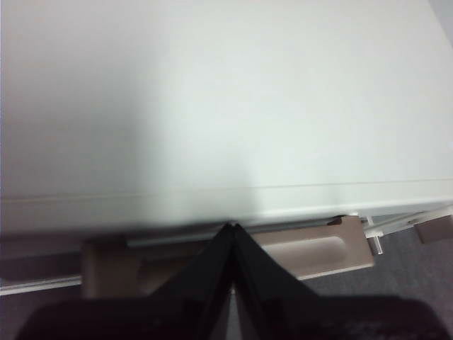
**Of the handle at (304, 248) and the single point at (232, 234), which is nearer to your fingertips? Reply in plain English.**
Nearer: the single point

